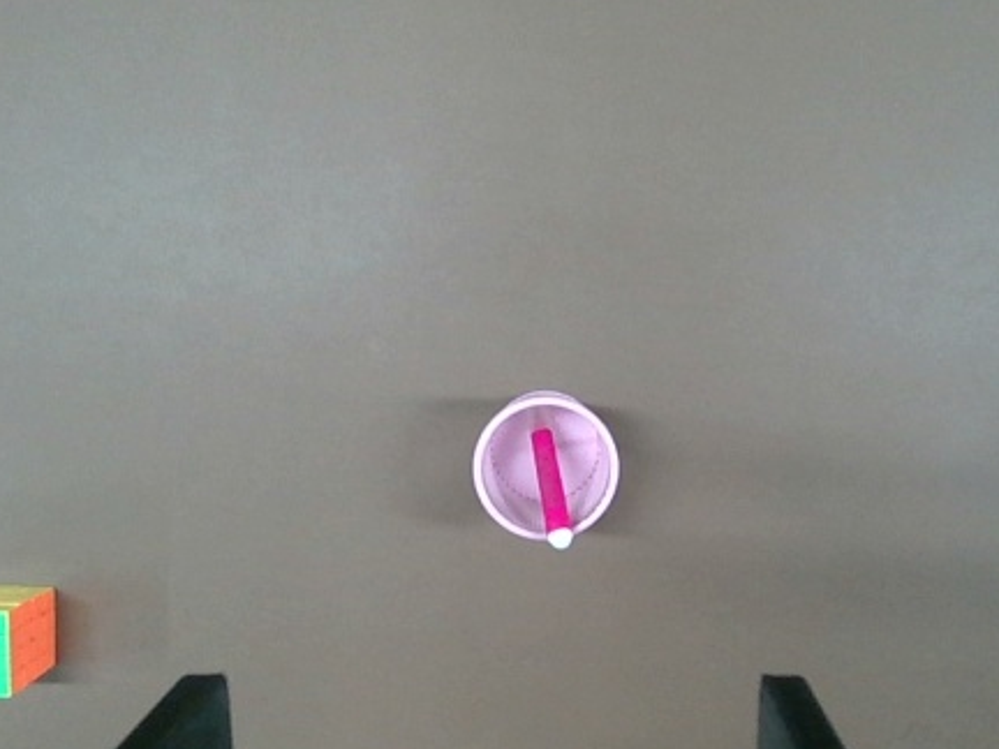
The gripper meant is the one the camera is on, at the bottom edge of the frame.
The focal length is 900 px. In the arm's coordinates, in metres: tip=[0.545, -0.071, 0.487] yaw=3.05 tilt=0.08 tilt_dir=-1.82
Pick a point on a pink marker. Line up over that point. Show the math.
Pink marker: pixel (549, 468)
Where the gripper would land: (532, 475)
Offset right in the picture ≈ 0.012 m
Offset up in the picture ≈ 0.012 m
Picture right, in the arm's axes = (cos(yaw), sin(yaw)) = (cos(3.05), sin(3.05)) = (-0.996, 0.091)
Picture up, in the arm's axes = (-sin(yaw), cos(yaw)) = (-0.091, -0.996)
Move = offset right × picture right + offset up × picture up = 0.012 × (-0.996, 0.091) + 0.012 × (-0.091, -0.996) = (-0.013, -0.011) m
Target = tip + move = (0.545, -0.071) + (-0.013, -0.011) = (0.532, -0.082) m
Length of the move = √((-0.013)² + (-0.011)²) = 0.017 m
Lined up before moving (within 0.02 m)? 0.017 < 0.02, so yes
